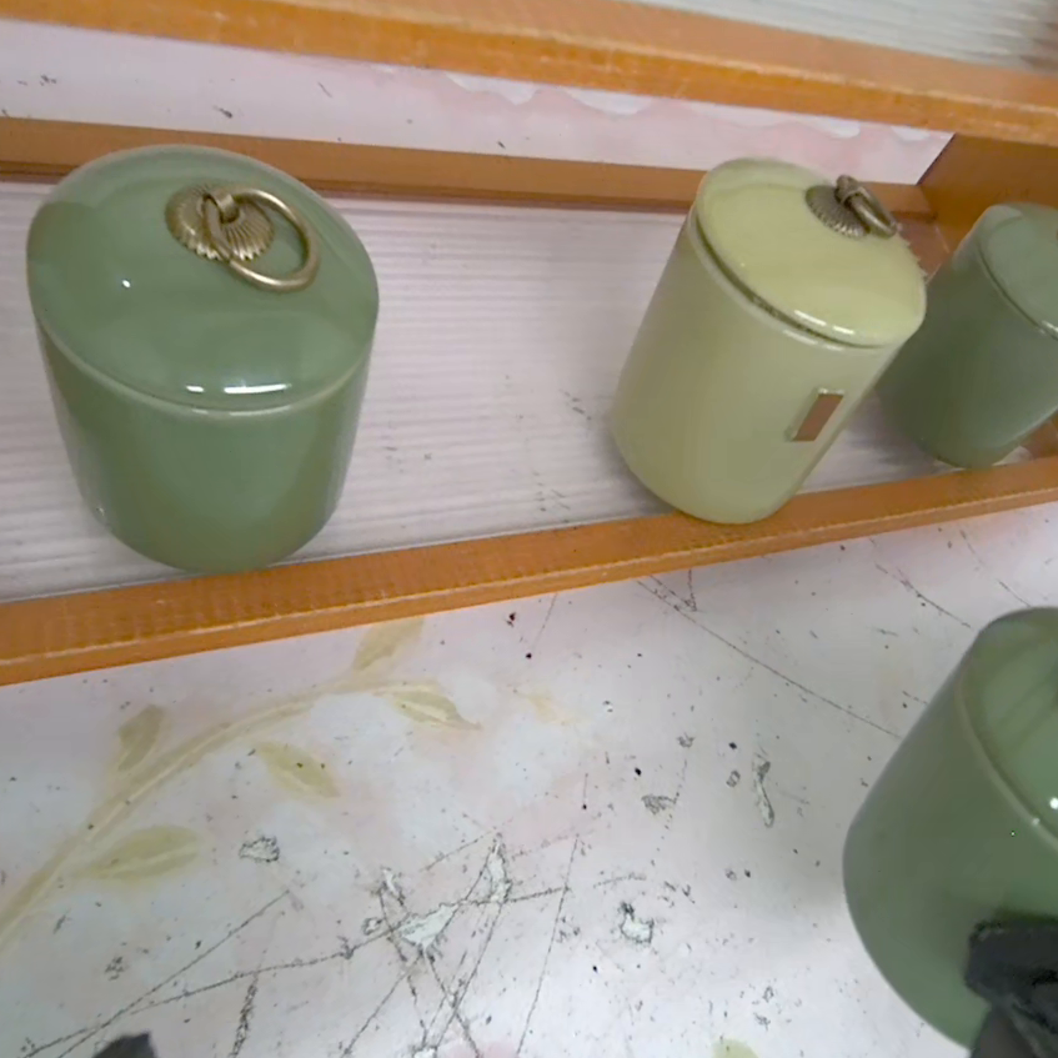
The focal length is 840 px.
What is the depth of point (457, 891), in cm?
24.4
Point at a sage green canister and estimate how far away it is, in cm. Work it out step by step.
Position in the image: (195, 266)
Opposite edges: (52, 391), (376, 317)
Span in the image = √((376 - 52)² + (391 - 317)²) = 332 px
True span ≈ 7.2 cm
Distance from the camera = focal length · true span / span in the image = 840 · 7.2 / 332 = 18.2 cm
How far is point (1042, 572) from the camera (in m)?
0.397
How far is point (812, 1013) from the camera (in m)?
0.264
